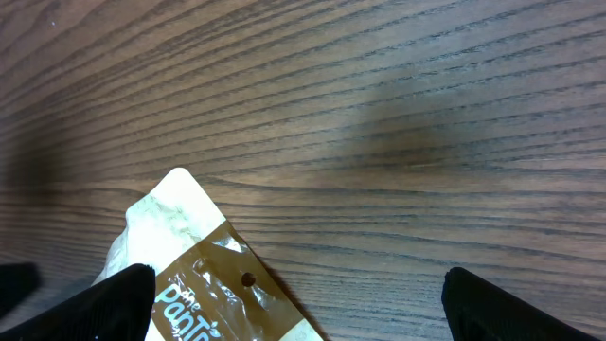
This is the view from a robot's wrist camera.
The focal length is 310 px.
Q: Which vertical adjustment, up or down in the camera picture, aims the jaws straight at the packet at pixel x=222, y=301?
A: Down.
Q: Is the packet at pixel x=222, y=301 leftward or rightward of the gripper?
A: Left.
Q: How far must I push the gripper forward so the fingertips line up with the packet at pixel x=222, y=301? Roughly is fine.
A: 5 centimetres.
